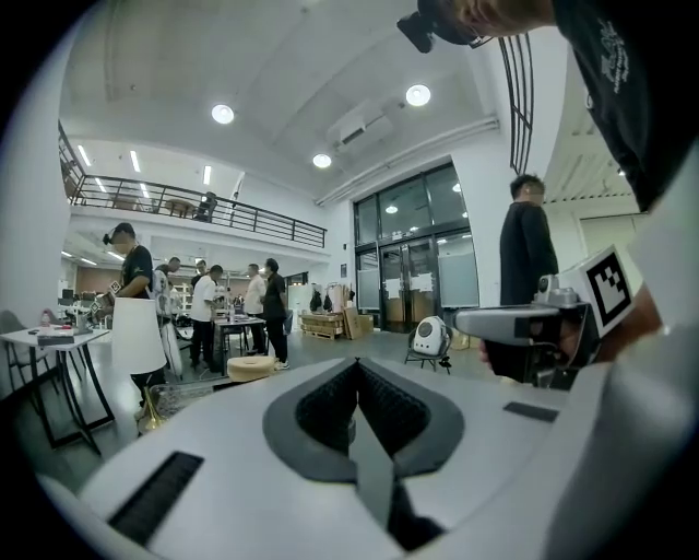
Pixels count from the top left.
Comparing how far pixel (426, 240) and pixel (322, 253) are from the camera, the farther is pixel (322, 253).
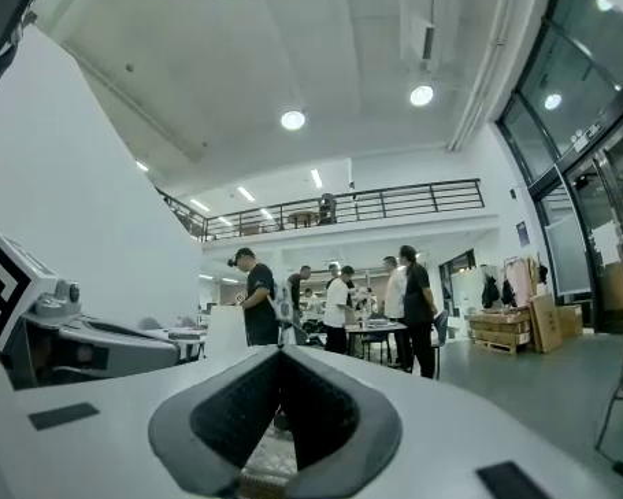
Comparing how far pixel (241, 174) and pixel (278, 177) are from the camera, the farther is pixel (278, 177).
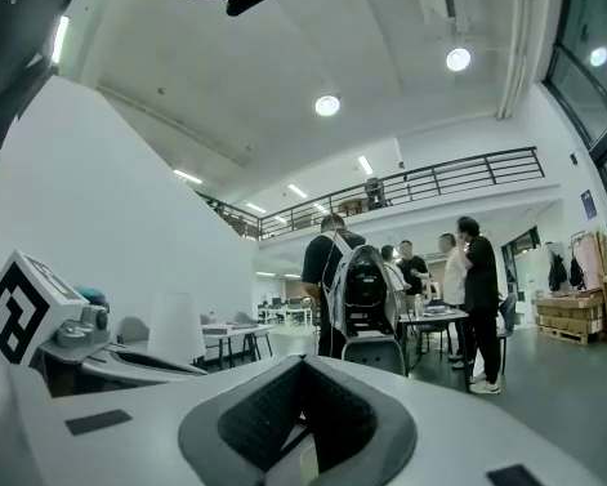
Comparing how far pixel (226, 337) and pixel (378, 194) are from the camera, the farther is pixel (378, 194).
